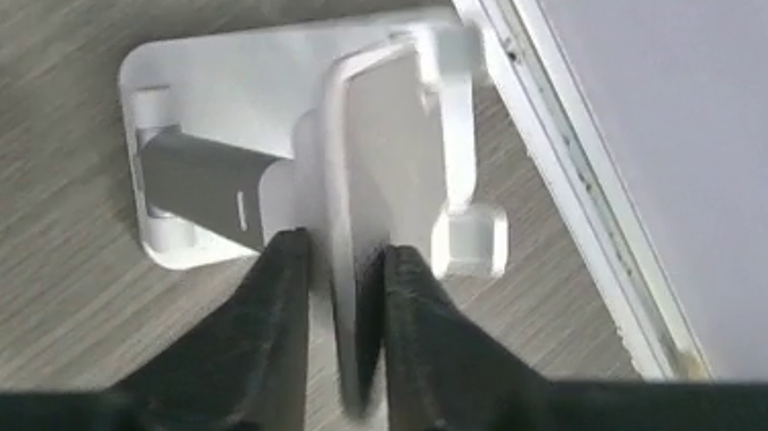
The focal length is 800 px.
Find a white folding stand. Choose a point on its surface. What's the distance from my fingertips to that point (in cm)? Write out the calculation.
Where the fingertips would meet: pixel (345, 261), depth ~ 14.9 cm
White folding stand: pixel (331, 129), depth ~ 12.5 cm
Forward = object depth - fingertip depth = 12.5 - 14.9 = -2.4 cm
Right of the fingertips ~ -0.2 cm
Down from the fingertips ~ -2.3 cm
Straight-line distance = sqrt(forward**2 + right**2 + down**2) = sqrt((-2.4)**2 + (-0.2)**2 + (-2.3)**2) = 3.3 cm
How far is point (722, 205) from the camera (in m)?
0.29
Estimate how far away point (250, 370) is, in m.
0.08
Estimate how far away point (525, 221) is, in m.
0.29
